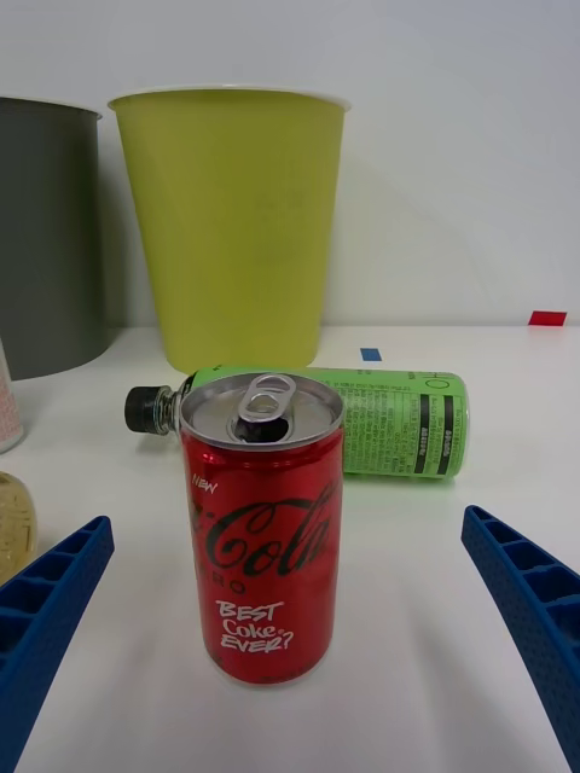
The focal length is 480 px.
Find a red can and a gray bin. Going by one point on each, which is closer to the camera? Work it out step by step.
Red can: pixel (264, 526), depth ~ 13.9 cm
Gray bin: pixel (48, 228), depth ~ 40.4 cm
Comparison: 13.9 < 40.4
Closer: red can
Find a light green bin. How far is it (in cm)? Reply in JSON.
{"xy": [236, 224], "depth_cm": 36.8}
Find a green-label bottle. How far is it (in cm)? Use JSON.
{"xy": [363, 419], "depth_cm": 26.5}
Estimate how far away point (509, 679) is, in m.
0.18
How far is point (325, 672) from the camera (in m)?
0.18
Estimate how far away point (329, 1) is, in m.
0.45
